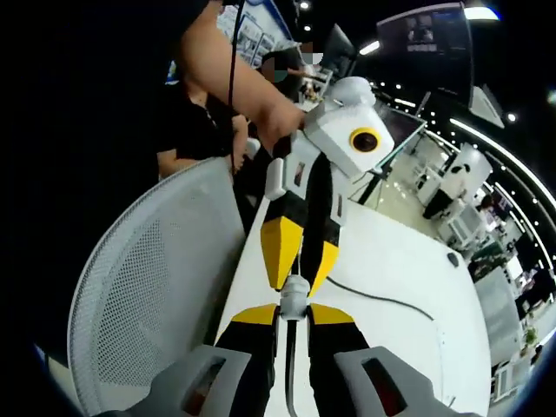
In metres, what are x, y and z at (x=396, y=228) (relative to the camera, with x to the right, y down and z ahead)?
(0.421, 0.050, 0.612)

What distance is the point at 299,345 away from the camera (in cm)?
24.4

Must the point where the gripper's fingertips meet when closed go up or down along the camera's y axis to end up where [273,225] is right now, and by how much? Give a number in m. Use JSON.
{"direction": "up", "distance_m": 0.055}

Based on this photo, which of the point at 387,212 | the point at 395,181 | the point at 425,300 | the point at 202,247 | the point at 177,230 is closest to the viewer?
the point at 177,230

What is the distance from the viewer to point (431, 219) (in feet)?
9.21

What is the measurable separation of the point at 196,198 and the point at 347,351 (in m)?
0.26

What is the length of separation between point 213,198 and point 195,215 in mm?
46

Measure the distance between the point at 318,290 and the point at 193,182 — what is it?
293 mm

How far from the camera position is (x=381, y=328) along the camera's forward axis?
0.992 ft

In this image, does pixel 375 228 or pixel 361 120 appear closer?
pixel 361 120

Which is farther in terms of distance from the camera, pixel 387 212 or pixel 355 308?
pixel 387 212

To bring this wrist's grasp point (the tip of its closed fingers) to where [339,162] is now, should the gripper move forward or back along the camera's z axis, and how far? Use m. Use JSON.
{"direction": "forward", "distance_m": 0.036}

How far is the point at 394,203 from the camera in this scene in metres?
2.67

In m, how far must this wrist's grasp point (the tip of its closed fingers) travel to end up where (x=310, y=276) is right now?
0.03

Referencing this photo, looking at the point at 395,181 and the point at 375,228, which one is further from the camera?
the point at 395,181

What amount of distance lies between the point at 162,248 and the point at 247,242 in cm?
18.4

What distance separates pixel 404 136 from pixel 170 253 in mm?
652

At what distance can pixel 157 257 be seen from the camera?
187 mm

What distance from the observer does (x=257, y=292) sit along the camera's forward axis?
0.968 feet

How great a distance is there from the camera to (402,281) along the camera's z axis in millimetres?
422

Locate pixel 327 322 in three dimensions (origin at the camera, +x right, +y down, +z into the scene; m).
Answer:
(0.020, 0.053, 0.079)

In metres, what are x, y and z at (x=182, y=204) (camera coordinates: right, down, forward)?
(-0.143, -0.016, 0.227)

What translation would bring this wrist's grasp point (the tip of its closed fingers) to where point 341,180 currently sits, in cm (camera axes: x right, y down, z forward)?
(5.1, -9.7, 4.7)

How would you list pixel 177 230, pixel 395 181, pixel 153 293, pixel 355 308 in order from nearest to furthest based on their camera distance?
pixel 153 293 < pixel 177 230 < pixel 355 308 < pixel 395 181

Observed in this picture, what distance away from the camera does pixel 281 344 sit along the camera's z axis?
9.37 inches

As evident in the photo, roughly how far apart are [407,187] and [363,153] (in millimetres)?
4449

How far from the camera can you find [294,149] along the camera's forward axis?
0.466 ft
